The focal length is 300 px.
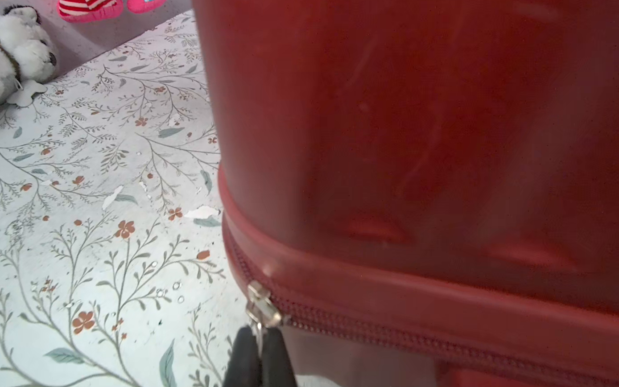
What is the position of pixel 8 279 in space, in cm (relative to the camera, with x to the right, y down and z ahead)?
(-25.3, 6.9, 21.6)

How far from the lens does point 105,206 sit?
0.267 metres

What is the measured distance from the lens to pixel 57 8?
428 mm

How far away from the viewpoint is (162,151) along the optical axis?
0.321 meters

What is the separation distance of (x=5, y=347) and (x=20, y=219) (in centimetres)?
12.3

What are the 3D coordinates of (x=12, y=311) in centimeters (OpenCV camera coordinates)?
(-23.0, 8.6, 20.1)

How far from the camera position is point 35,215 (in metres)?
0.256

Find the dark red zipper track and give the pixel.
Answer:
(460, 348)

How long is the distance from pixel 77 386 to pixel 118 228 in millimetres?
119

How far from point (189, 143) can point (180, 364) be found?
0.717 ft

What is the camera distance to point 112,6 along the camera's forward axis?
0.471 metres

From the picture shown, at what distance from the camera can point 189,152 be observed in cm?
32.1

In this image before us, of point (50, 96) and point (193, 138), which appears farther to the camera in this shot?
point (50, 96)

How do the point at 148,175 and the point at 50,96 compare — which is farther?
the point at 50,96

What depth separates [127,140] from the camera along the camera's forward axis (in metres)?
0.329

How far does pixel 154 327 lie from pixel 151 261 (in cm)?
5.2

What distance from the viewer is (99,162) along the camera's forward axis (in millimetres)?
305

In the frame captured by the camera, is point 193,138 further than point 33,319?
Yes
